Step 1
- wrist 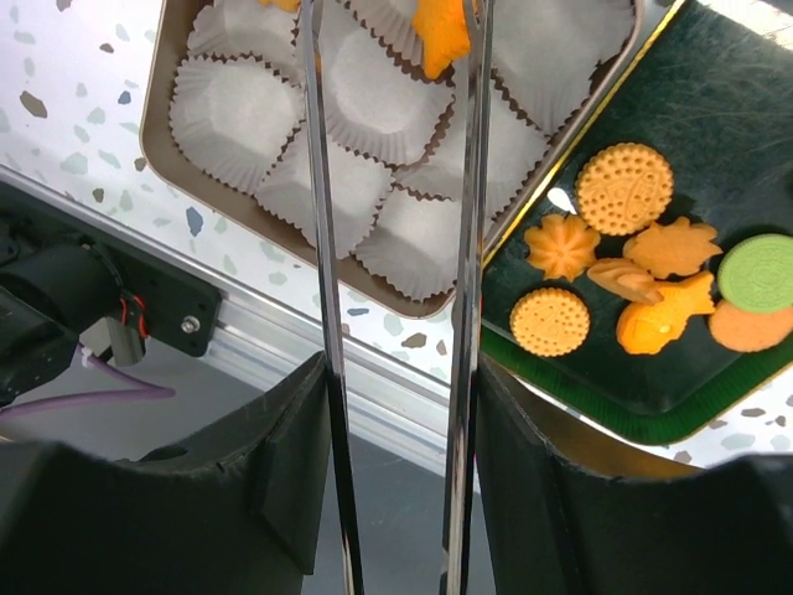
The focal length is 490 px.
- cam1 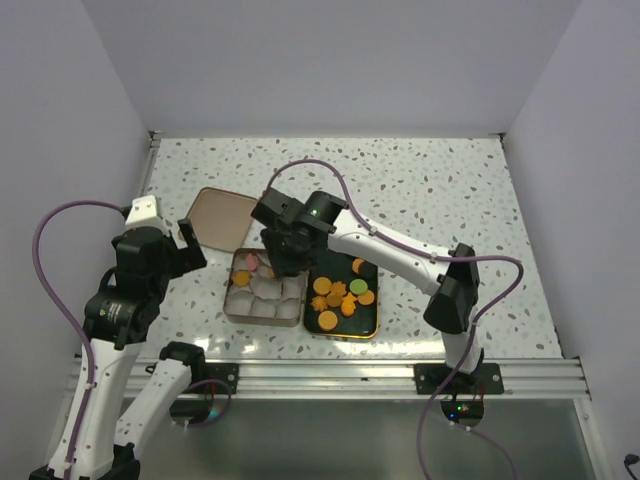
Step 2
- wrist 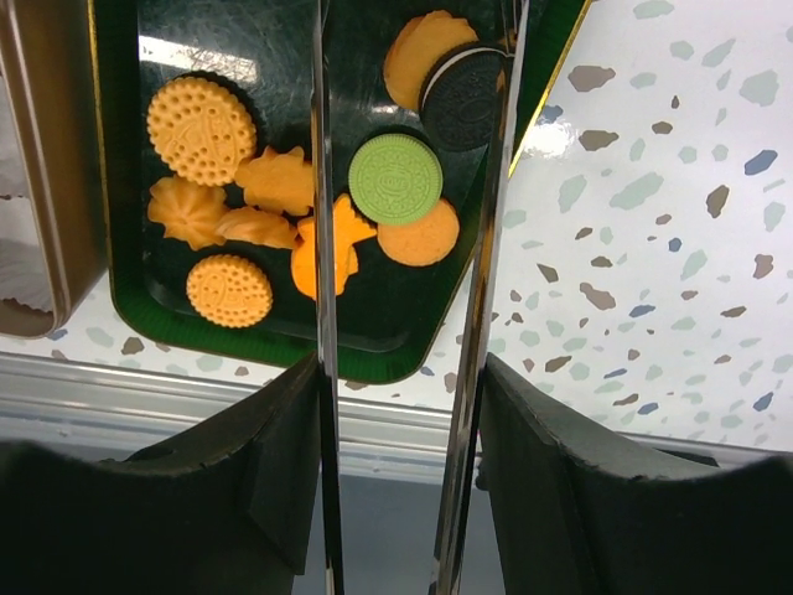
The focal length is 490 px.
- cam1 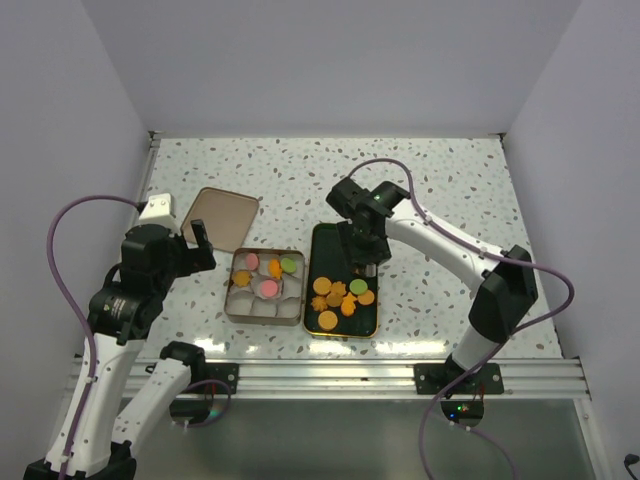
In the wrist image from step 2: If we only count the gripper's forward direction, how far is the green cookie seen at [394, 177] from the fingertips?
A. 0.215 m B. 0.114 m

B

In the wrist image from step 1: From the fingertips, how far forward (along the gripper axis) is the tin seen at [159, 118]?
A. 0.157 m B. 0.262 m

A

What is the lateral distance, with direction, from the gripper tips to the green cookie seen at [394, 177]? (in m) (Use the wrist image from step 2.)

left 0.004 m

